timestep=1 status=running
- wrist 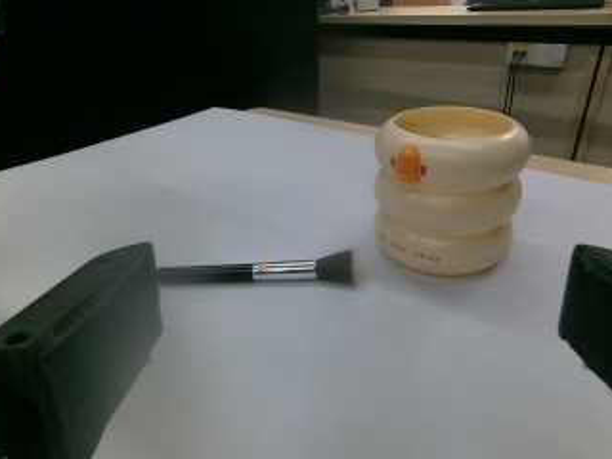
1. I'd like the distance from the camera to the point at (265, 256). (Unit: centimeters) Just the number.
32.9
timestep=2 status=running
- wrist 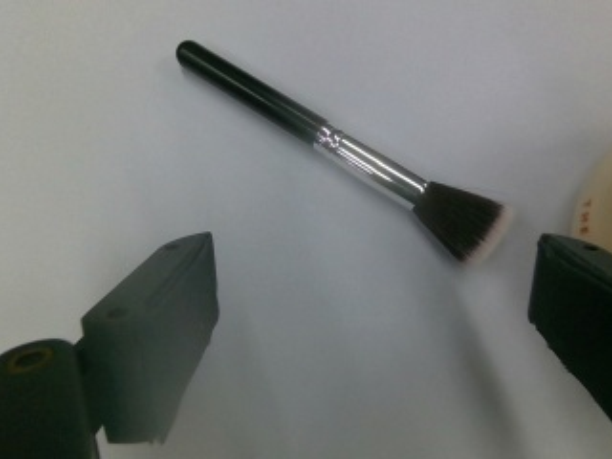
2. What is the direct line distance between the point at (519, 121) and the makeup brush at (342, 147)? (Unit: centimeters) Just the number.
7.0
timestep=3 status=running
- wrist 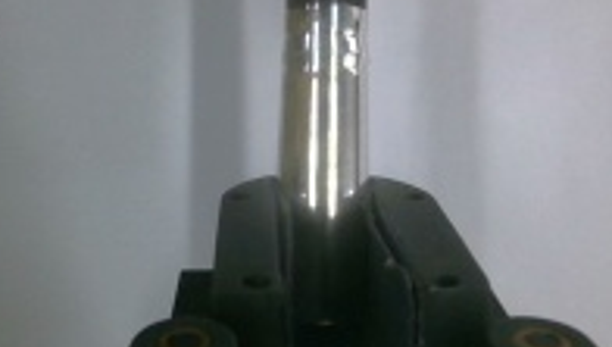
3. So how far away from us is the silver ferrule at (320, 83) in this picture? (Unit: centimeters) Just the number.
8.5
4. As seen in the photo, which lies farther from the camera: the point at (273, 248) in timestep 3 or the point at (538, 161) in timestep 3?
point at (538, 161) in timestep 3
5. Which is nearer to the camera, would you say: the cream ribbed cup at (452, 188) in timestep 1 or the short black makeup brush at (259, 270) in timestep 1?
cream ribbed cup
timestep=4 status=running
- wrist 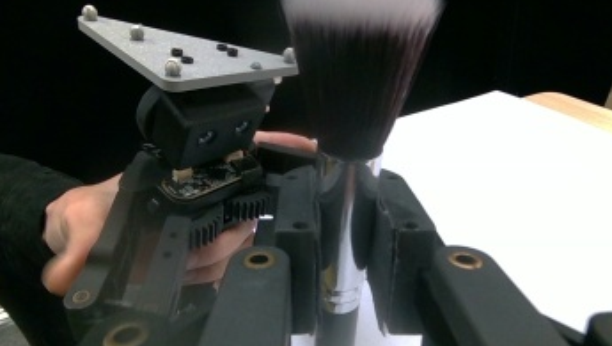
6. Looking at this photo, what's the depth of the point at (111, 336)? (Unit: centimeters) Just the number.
5.4
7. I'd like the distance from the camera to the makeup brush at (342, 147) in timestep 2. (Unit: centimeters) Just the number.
16.0
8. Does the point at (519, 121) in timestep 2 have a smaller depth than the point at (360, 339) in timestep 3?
no
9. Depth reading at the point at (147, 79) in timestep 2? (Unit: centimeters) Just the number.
18.7
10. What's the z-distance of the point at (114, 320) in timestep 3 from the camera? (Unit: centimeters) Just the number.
15.2
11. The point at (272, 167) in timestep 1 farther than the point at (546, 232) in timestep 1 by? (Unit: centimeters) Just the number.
16.1
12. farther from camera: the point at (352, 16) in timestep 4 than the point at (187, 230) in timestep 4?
no
